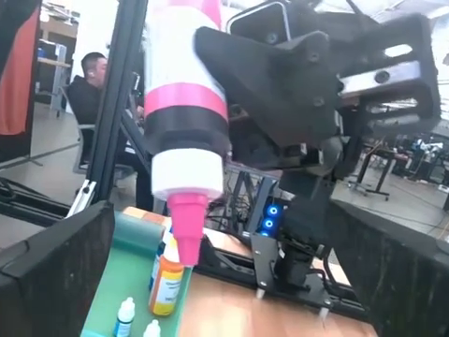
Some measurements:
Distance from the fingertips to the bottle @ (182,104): 4 centimetres.
